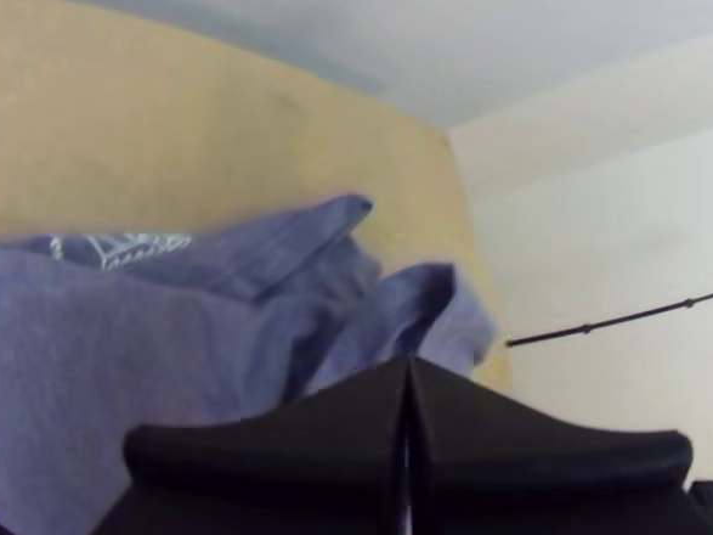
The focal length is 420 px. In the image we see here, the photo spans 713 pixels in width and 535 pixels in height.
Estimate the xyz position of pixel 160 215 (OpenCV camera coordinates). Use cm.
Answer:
(-10.5, -2.7, 20.6)

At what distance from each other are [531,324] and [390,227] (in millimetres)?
1525

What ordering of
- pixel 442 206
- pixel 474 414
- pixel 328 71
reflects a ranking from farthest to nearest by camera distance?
1. pixel 328 71
2. pixel 442 206
3. pixel 474 414

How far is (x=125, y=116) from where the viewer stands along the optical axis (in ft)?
0.645

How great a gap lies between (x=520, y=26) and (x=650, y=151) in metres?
1.243

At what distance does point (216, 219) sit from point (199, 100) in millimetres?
80

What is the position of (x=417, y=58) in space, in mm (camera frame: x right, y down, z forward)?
(83, -306, 558)

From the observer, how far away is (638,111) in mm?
912

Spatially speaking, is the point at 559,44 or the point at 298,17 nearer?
the point at 298,17

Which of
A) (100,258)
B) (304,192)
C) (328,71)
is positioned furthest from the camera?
(328,71)

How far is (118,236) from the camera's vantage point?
0.179 metres

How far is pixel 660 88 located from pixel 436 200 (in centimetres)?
79.7

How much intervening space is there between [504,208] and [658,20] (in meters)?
1.267

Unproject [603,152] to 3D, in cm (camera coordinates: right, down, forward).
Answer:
(90.4, -42.8, 131.8)

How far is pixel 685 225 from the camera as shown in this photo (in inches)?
49.68

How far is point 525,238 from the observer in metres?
1.678

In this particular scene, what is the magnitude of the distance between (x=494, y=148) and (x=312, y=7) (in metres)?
0.812

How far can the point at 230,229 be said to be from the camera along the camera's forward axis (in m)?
0.214

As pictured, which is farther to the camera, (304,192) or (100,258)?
(304,192)

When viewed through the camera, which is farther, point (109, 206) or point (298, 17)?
point (298, 17)

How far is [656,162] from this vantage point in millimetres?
1310

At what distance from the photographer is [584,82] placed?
713 mm

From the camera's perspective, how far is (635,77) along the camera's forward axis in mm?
698
